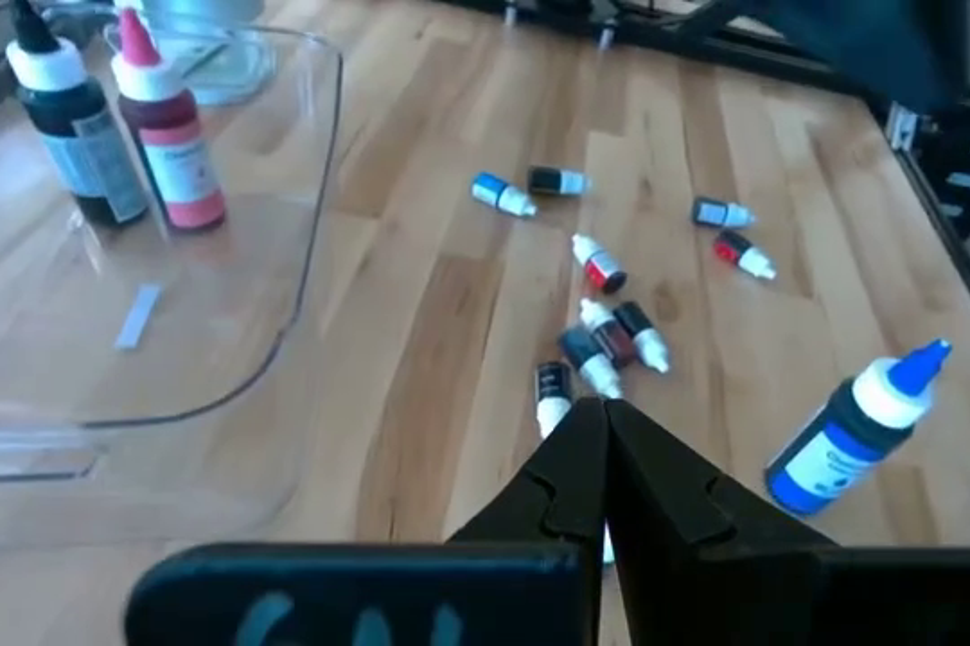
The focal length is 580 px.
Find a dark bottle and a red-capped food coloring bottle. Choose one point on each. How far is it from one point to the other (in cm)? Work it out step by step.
Dark bottle: pixel (60, 92), depth ≈ 28.4 cm
Red-capped food coloring bottle: pixel (155, 99), depth ≈ 29.1 cm
Offset across the image ≈ 4.2 cm
Depth offset = 29.1 - 28.4 = 0.7 cm
Distance = sqrt(offset across the image^2 + depth offset^2) = sqrt(4.2^2 + 0.7^2) = 4.3 cm
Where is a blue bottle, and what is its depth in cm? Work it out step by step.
Position in the image: (879, 404)
Edges: (836, 391), (888, 452)
Apparent size = sqrt((888 - 836)^2 + (452 - 391)^2) = 80 px
Real size ≈ 3.3 cm
Distance = focal length * real size / apparent size = 580 * 3.3 / 80 = 23.9 cm
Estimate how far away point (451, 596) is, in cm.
3.5
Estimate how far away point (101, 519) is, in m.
0.241
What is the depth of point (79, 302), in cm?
30.8
